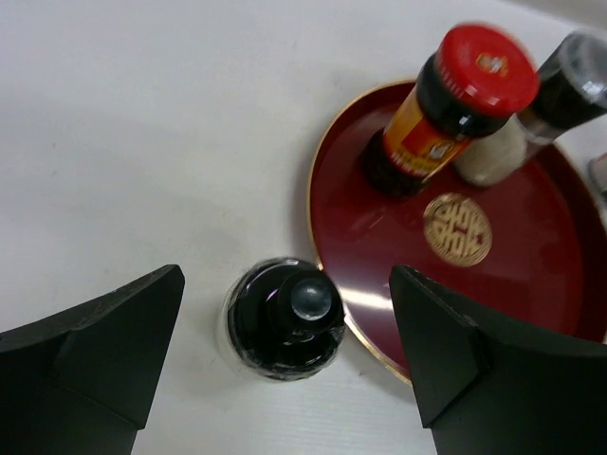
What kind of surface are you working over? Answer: I am working over a plain, white tabletop.
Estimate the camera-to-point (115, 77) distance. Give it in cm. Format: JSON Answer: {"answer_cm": 31.4}
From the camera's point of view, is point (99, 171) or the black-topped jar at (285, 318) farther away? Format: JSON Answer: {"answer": "point (99, 171)"}
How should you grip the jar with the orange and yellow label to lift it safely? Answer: I should close my fingers evenly around its sides and keep it upright as I lift, without twisting the lid.
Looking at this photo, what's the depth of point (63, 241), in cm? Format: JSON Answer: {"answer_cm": 26.3}
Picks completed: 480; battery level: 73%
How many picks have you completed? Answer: I have completed 480 picks.
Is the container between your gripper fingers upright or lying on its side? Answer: It is standing upright.
